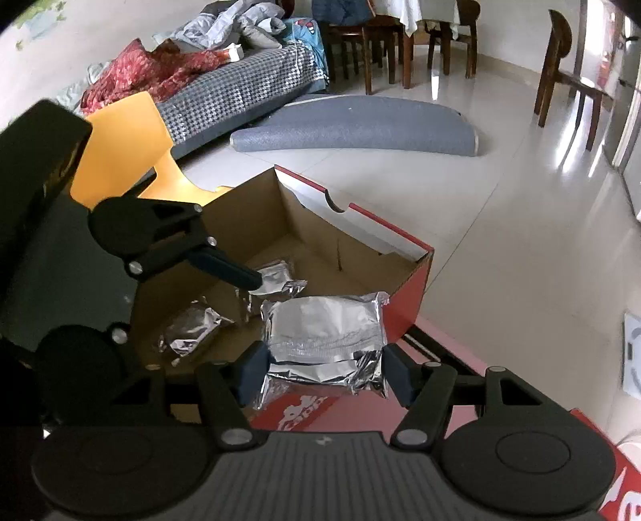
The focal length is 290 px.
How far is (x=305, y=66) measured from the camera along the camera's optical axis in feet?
4.176

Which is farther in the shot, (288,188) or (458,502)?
(288,188)

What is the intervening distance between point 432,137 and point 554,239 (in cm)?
58.2

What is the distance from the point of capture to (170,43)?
1.008 metres

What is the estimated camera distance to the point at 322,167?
3.362 feet

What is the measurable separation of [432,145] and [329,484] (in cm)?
118.4

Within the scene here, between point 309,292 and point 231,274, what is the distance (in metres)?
0.180

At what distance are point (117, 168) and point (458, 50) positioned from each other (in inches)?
141.95

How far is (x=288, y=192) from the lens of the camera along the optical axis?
36.6 cm

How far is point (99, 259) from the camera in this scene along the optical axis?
112 millimetres

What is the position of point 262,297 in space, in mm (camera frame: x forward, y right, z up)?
(342, -71, -23)

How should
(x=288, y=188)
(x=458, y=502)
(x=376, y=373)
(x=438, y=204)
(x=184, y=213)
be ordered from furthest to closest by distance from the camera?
(x=438, y=204) → (x=288, y=188) → (x=184, y=213) → (x=376, y=373) → (x=458, y=502)

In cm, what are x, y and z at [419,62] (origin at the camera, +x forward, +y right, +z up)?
(218.3, 92.0, 204.1)

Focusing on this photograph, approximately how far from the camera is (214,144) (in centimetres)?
127.4

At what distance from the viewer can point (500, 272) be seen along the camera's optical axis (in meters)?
0.671

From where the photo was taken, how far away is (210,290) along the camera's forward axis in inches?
15.05

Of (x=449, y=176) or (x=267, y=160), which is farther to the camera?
(x=267, y=160)

